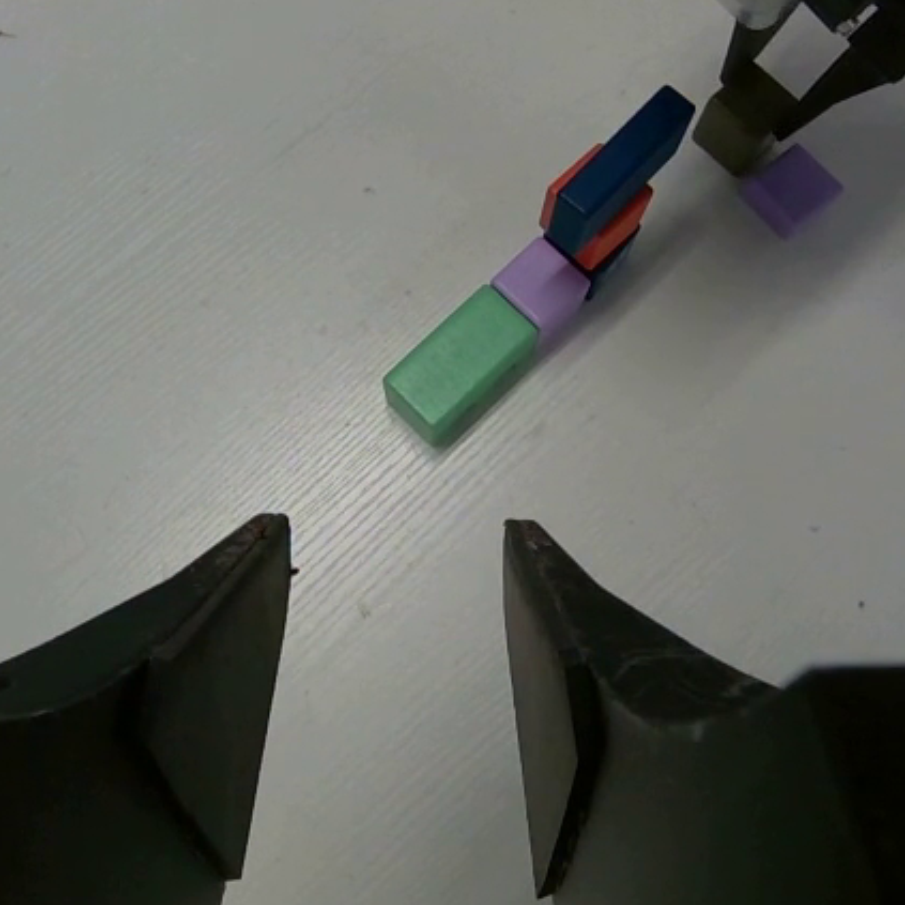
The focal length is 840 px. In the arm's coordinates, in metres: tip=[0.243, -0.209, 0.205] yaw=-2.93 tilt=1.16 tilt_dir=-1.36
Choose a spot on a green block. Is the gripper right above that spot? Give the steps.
Green block: at (478, 349)
Spot straight below the gripper: (403, 617)
Offset right in the image ≈ 0.028 m
Offset up in the image ≈ 0.102 m
Image right, in the arm's axes = (cos(yaw), sin(yaw)) = (cos(-2.93), sin(-2.93)) = (-0.978, -0.210)
Image up, in the arm's axes = (-sin(yaw), cos(yaw)) = (0.210, -0.978)
Move = offset right * image right + offset up * image up = 0.028 * (-0.978, -0.210) + 0.102 * (0.210, -0.978) = (-0.006, -0.106) m
Goal = tip + move = (0.243, -0.209) + (-0.006, -0.106) = (0.237, -0.315) m
Distance to move = sqrt((-0.006)^2 + (-0.106)^2) = 0.106 m
Lined up (within 0.02 m)? 0.106 >= 0.02, so no
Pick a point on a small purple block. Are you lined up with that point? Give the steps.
Small purple block: at (792, 187)
Spot straight below the gripper: (403, 617)
Offset right in the image ≈ 0.167 m
Offset up in the image ≈ 0.184 m
Image right, in the arm's axes = (cos(yaw), sin(yaw)) = (cos(-2.93), sin(-2.93)) = (-0.978, -0.210)
Image up, in the arm's axes = (-sin(yaw), cos(yaw)) = (0.210, -0.978)
Move = offset right * image right + offset up * image up = 0.167 * (-0.978, -0.210) + 0.184 * (0.210, -0.978) = (-0.125, -0.215) m
Goal = tip + move = (0.243, -0.209) + (-0.125, -0.215) = (0.118, -0.424) m
Distance to move = sqrt((-0.125)^2 + (-0.215)^2) = 0.249 m
Lined up (within 0.02 m)? 0.249 >= 0.02, so no
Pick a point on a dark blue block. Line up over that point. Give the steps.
Dark blue block: at (645, 144)
Spot straight below the gripper: (403, 617)
Offset right in the image ≈ 0.082 m
Offset up in the image ≈ 0.154 m
Image right, in the arm's axes = (cos(yaw), sin(yaw)) = (cos(-2.93), sin(-2.93)) = (-0.978, -0.210)
Image up, in the arm's axes = (-sin(yaw), cos(yaw)) = (0.210, -0.978)
Move = offset right * image right + offset up * image up = 0.082 * (-0.978, -0.210) + 0.154 * (0.210, -0.978) = (-0.048, -0.168) m
Goal = tip + move = (0.243, -0.209) + (-0.048, -0.168) = (0.195, -0.377) m
Distance to move = sqrt((-0.048)^2 + (-0.168)^2) = 0.175 m
Already lined up (within 0.02 m)? 0.175 >= 0.02, so no
